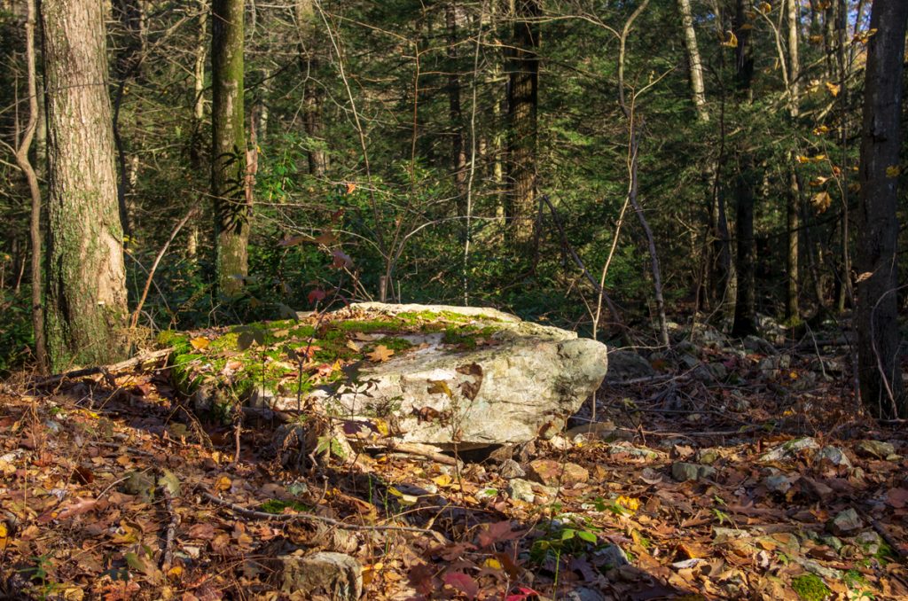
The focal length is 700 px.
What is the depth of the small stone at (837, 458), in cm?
502.7
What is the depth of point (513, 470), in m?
4.699
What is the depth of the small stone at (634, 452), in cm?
532.8
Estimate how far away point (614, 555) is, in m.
3.541
